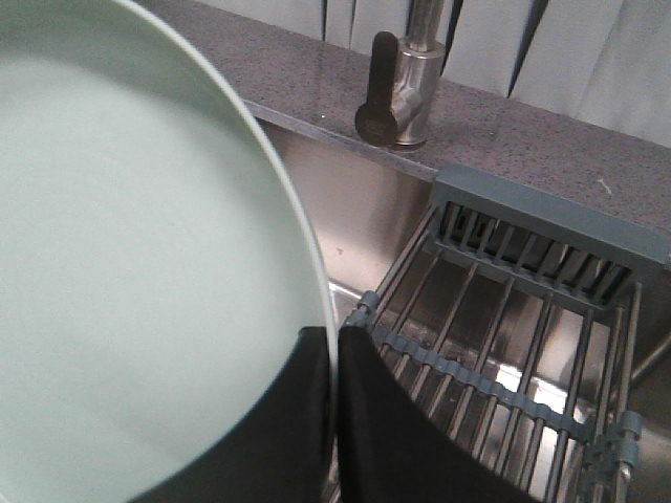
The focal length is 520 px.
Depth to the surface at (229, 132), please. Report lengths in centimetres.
13.1 cm
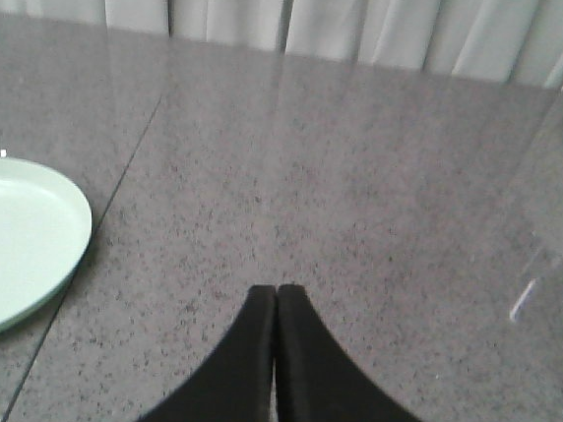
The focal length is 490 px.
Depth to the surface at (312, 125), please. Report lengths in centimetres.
56.0 cm
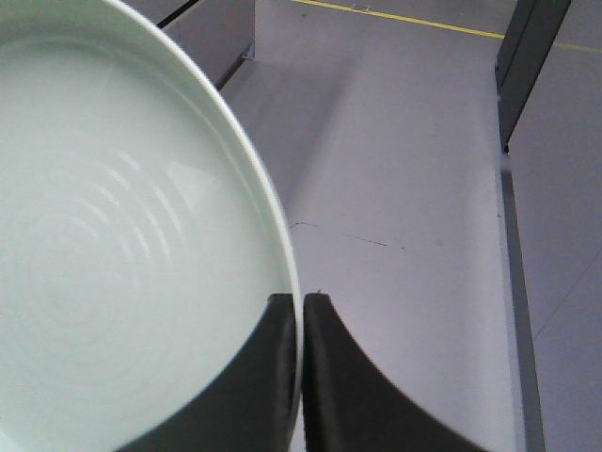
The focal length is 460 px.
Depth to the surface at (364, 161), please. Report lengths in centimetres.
186.3 cm
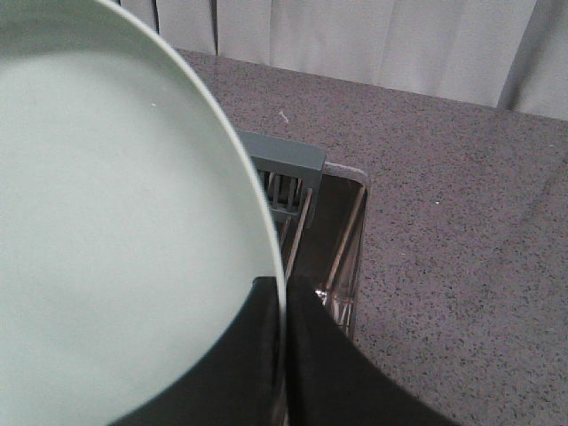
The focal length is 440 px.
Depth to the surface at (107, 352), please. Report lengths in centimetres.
15.2 cm
